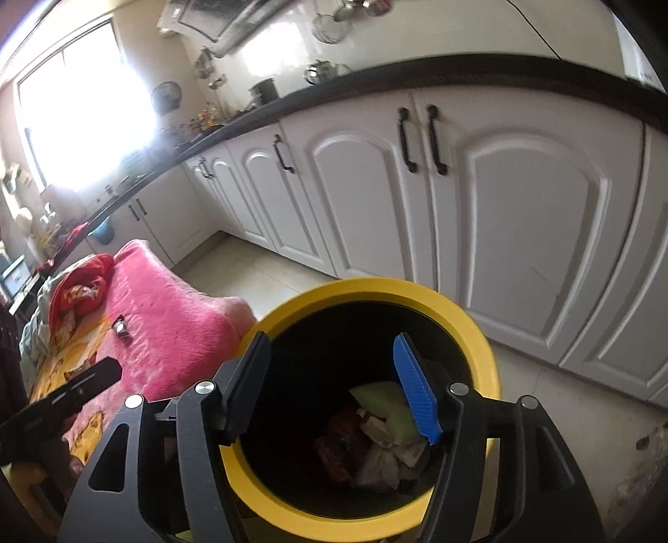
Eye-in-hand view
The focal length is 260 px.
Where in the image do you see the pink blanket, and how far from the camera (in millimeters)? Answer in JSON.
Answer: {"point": [167, 330], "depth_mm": 269}
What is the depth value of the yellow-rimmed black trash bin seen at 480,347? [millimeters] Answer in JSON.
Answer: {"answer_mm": 190}
